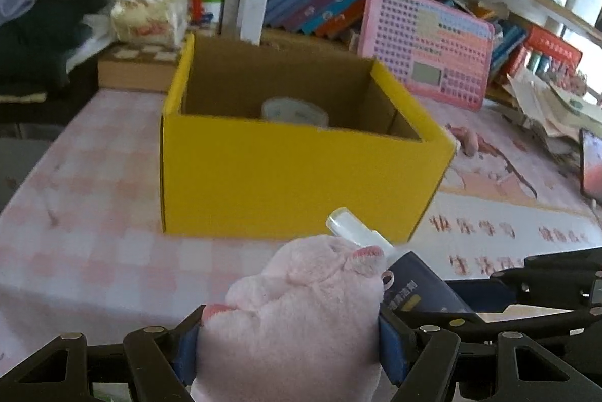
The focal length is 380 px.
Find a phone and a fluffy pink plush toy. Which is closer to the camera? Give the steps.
Phone: pixel (592, 145), depth ≈ 60.4 cm
Fluffy pink plush toy: pixel (291, 342), depth ≈ 11.4 cm
Compare the depths: 11.4 < 60.4
Answer: fluffy pink plush toy
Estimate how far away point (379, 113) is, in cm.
43.8
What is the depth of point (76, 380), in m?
0.067
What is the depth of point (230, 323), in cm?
11.6
